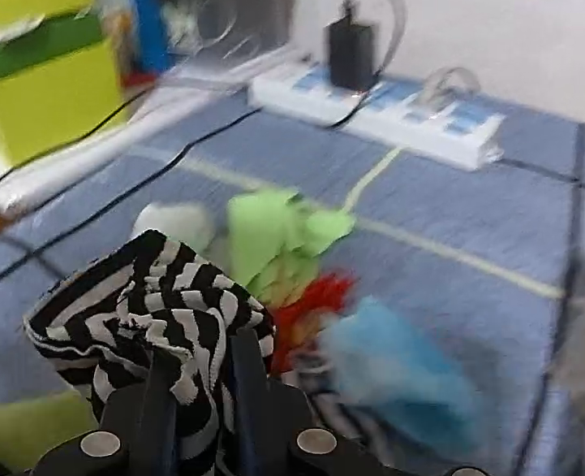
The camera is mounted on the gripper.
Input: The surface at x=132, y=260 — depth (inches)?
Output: approximately 5.4 inches
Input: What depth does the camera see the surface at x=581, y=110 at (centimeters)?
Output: approximately 52.7 centimeters
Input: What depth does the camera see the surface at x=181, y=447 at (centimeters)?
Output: approximately 9.8 centimeters
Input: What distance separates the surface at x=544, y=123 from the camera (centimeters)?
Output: approximately 46.2 centimeters
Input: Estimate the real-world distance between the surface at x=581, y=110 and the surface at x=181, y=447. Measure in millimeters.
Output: approximately 609 millimeters
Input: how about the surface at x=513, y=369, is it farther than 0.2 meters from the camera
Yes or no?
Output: yes
